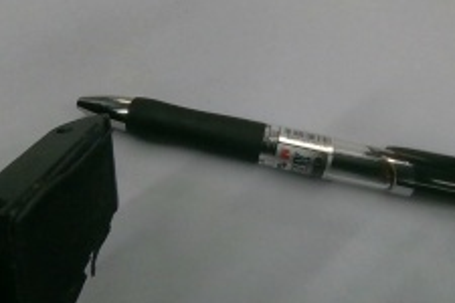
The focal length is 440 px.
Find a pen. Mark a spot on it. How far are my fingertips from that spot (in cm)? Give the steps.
Where the fingertips would meet: at (290, 134), depth ~ 11.2 cm
Pen: at (391, 168), depth ~ 12.2 cm
Forward = object depth - fingertip depth = 12.2 - 11.2 = 1.0 cm
Right of the fingertips ~ 2.9 cm
Down from the fingertips ~ 1.0 cm
Total distance = sqrt(forward**2 + right**2 + down**2) = sqrt(1.0**2 + 2.9**2 + 1.0**2) = 3.2 cm
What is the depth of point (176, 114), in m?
0.123
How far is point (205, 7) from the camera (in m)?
0.152
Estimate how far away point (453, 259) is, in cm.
11.8
